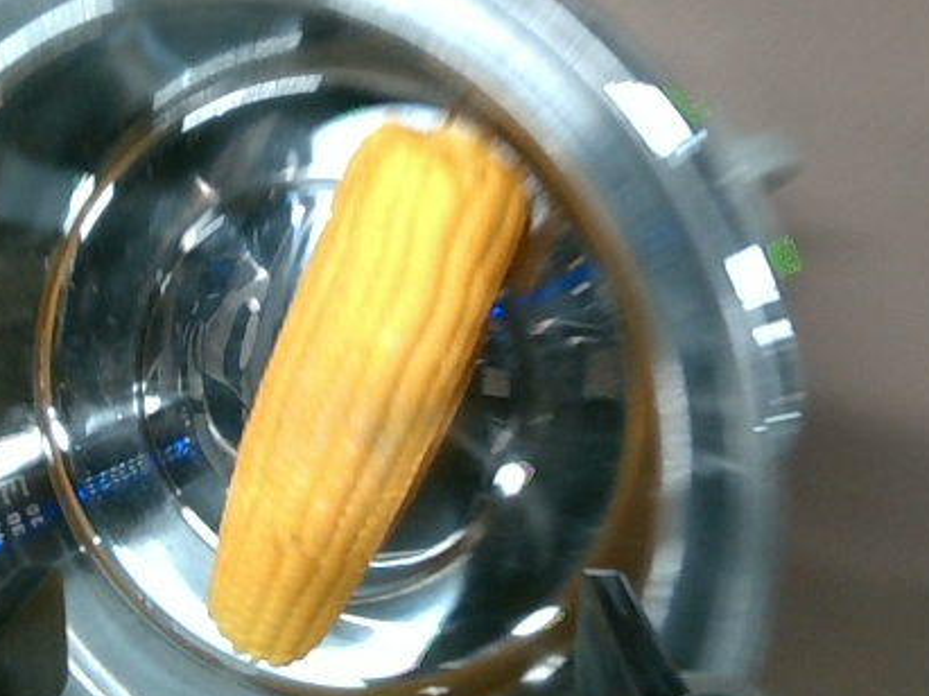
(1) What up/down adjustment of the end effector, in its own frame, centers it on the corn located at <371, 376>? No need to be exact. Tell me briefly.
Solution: It's 0.03 m up in the gripper's frame.
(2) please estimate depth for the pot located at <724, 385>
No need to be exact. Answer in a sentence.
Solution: Measured from the camera, the pot located at <724, 385> is 0.16 m away.
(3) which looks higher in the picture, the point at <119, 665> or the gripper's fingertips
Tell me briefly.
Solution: The gripper's fingertips are higher in the picture.
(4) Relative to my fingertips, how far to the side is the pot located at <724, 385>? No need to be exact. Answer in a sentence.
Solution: The side offset from the fingertips to the pot located at <724, 385> works out to 0.07 m to the right.
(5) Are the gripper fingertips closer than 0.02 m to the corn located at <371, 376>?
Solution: No.
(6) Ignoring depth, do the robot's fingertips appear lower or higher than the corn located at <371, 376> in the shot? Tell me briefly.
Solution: In the shot, the robot's fingertips appear lower than the corn located at <371, 376>.
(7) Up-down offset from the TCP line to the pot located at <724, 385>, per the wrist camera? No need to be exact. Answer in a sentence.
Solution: In tool coordinates, the vertical delta from the gripper's pointing axis to the pot located at <724, 385> is 0.04 m up.
